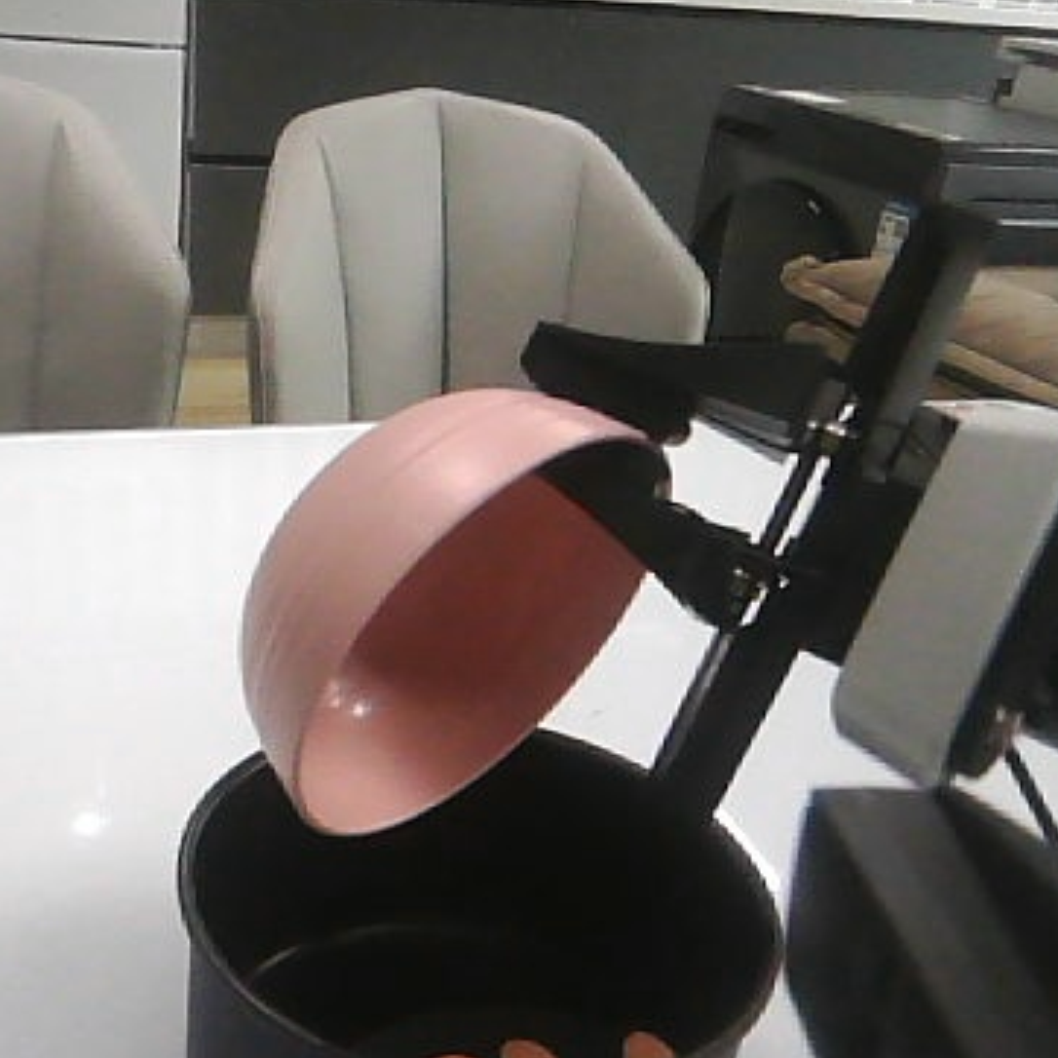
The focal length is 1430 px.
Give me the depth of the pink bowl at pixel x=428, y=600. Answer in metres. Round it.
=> 0.42 m
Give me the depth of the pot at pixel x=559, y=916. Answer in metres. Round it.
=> 0.48 m
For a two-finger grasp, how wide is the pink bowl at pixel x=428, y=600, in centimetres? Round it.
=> 12 cm
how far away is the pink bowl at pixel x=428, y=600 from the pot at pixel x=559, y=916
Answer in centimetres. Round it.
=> 13 cm
